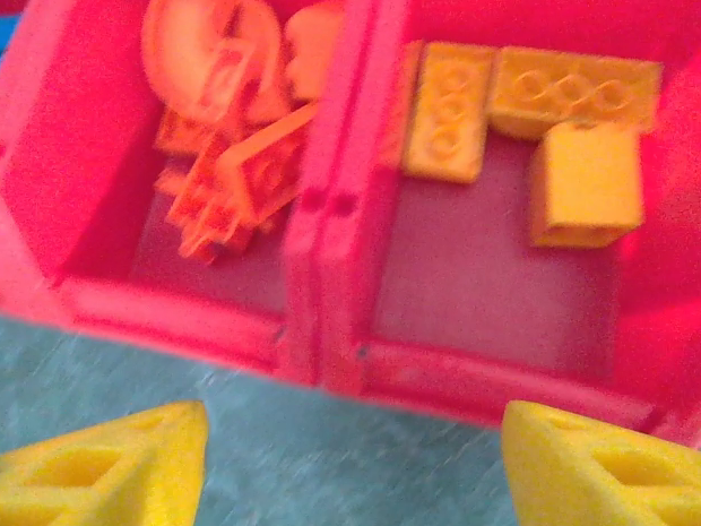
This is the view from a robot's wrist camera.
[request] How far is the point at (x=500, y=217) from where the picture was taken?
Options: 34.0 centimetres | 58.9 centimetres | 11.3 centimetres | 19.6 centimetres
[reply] 19.6 centimetres
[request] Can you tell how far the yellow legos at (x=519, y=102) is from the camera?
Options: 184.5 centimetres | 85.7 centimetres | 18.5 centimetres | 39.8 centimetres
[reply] 18.5 centimetres
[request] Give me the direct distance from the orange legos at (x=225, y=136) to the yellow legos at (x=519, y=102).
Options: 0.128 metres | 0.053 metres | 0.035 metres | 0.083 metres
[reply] 0.128 metres
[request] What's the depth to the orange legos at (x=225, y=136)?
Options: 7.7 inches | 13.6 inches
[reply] 7.7 inches
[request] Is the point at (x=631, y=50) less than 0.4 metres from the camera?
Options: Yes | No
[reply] Yes
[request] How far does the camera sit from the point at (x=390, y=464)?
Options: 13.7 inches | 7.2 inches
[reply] 7.2 inches
